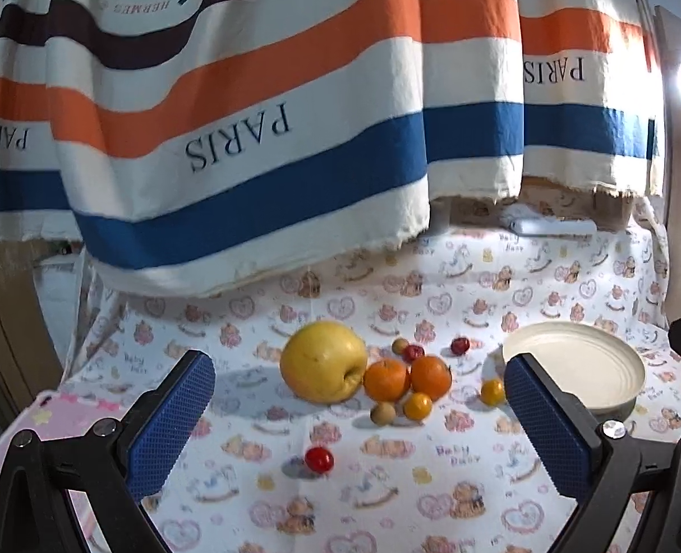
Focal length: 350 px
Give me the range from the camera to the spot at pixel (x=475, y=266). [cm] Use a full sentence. Relative to the camera, the spot at pixel (x=475, y=266) sits at a depth of 43.0 cm.
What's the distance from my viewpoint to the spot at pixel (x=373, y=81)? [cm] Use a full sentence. From the lens, the spot at pixel (x=373, y=81) is about 28.1 cm away.
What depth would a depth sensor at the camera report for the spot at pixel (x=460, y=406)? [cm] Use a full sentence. The camera's distance to the spot at pixel (x=460, y=406) comes out to 33.0 cm.
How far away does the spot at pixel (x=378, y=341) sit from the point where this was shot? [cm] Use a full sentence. The distance between the lens and the spot at pixel (x=378, y=341) is 45.4 cm.
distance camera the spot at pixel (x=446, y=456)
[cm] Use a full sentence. As far as I can tell, the spot at pixel (x=446, y=456) is 26.9 cm from the camera.
